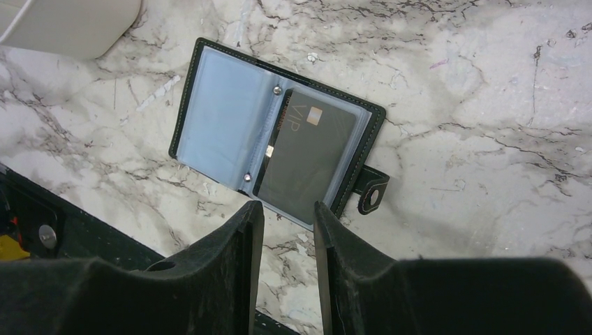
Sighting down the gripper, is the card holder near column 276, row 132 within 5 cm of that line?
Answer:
yes
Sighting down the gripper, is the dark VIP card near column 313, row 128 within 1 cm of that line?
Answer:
no
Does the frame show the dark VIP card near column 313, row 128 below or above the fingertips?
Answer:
above
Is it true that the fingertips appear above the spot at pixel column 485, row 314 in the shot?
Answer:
yes
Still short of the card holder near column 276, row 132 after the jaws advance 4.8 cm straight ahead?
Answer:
yes
